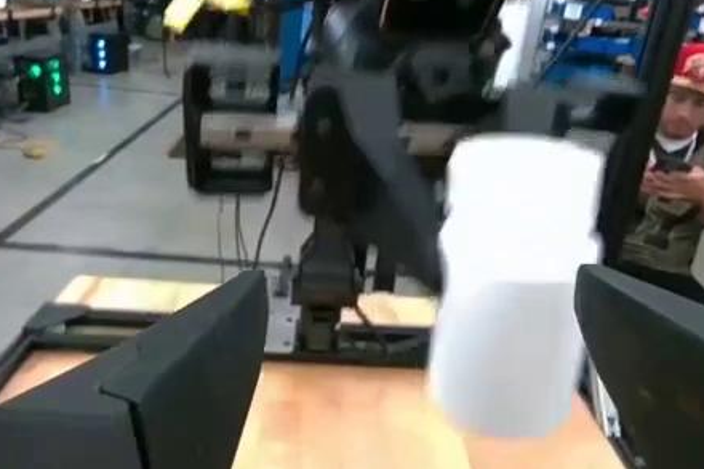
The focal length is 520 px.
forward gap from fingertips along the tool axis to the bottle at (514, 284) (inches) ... 0.4
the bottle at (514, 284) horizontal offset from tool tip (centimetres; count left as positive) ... -2.3
